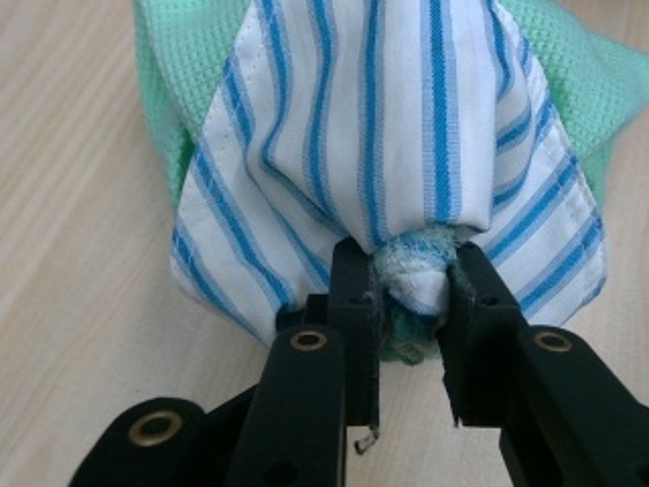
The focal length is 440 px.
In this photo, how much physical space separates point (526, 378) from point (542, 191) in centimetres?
4.9

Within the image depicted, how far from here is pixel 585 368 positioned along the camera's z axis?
0.199 ft

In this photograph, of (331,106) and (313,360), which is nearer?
(313,360)

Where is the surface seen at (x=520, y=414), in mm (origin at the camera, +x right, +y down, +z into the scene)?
(32, 28, 68)

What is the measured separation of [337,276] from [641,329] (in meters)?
0.134

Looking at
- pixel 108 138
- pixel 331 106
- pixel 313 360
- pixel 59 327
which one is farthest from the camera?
pixel 108 138

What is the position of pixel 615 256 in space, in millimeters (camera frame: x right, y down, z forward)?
(112, 5, 158)

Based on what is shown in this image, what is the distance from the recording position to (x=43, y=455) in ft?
0.462

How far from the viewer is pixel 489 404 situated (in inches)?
2.95

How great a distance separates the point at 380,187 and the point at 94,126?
137 mm

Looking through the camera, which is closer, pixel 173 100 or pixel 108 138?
pixel 173 100

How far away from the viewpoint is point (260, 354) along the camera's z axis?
14.9cm

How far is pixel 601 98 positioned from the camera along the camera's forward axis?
103 mm

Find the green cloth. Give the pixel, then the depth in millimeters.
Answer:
(593, 92), 103 millimeters

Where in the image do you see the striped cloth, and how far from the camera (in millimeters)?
(392,130), 83 millimeters

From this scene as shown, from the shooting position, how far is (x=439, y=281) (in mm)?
85

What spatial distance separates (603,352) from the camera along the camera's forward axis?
0.485ft

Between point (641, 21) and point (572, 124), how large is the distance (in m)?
0.149

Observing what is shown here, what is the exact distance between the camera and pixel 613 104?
0.105 meters
